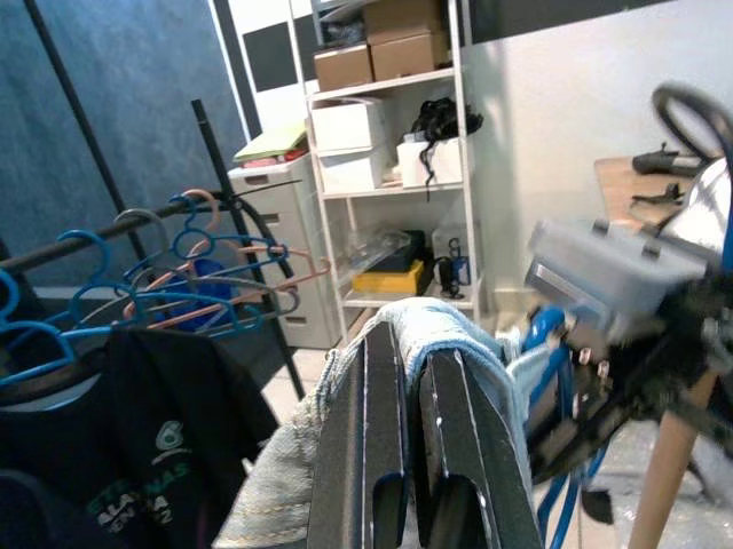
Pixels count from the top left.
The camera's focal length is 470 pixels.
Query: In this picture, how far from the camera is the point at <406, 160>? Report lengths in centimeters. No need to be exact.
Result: 153 cm
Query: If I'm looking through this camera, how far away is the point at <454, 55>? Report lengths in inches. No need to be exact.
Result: 53 in
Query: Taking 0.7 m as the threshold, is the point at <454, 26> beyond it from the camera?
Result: yes
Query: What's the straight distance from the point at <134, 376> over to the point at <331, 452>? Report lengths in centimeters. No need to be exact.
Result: 54 cm
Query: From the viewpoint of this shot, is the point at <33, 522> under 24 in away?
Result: yes
